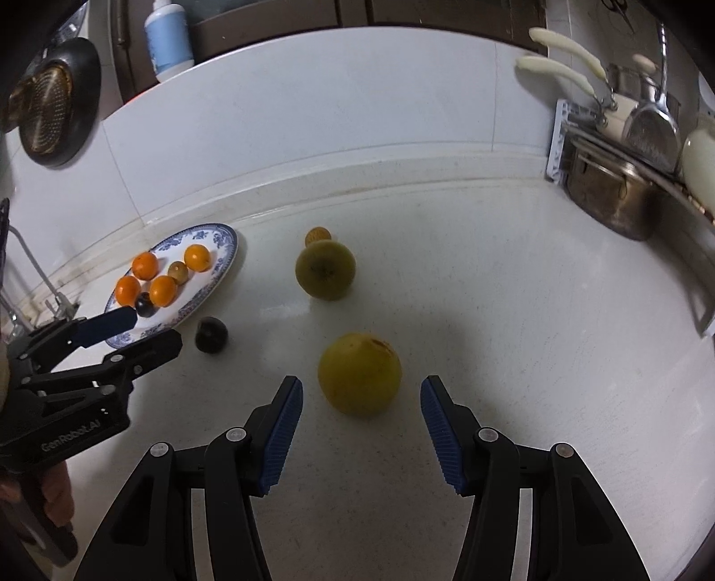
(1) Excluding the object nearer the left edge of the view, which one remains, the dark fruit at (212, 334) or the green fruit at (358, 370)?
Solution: The green fruit.
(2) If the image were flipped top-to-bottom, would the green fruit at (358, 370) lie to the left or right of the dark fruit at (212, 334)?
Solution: Right.
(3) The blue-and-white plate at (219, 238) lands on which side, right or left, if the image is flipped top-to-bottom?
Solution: Left.
